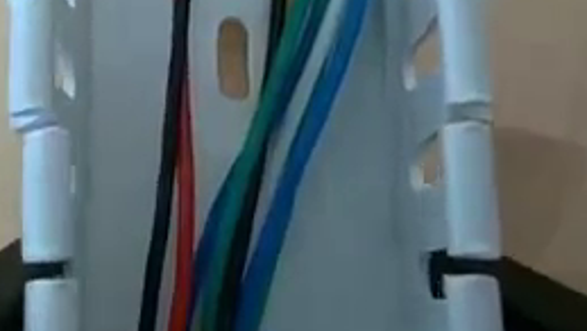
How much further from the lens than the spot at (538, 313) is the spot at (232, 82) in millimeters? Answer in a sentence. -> The spot at (232, 82) sits deeper in the scene than the spot at (538, 313), by 33 mm.
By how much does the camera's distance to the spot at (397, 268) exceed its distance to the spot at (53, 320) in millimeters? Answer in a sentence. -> The offset in depth of the spot at (397, 268) relative to the spot at (53, 320) is 34 mm.
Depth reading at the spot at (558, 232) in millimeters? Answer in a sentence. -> From the lens, the spot at (558, 232) is about 134 mm away.
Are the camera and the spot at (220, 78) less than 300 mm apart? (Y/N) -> Y.
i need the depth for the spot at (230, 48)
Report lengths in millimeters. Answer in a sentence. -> The depth of the spot at (230, 48) is 115 mm.
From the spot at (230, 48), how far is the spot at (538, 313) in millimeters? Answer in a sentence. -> The segment joining the spot at (230, 48) and the spot at (538, 313) has a length of 59 mm.
